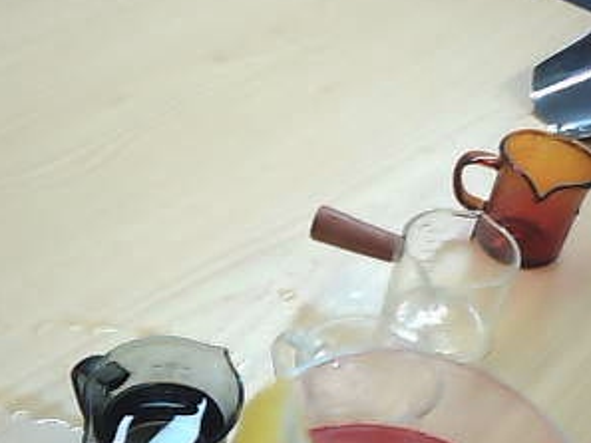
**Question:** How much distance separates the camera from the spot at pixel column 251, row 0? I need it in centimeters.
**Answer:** 75.4 centimeters

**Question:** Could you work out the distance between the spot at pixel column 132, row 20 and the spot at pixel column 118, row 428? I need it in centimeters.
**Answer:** 42.9 centimeters

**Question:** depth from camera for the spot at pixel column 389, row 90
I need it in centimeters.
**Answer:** 66.8 centimeters

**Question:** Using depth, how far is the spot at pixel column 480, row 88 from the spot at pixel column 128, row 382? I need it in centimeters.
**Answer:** 42.5 centimeters

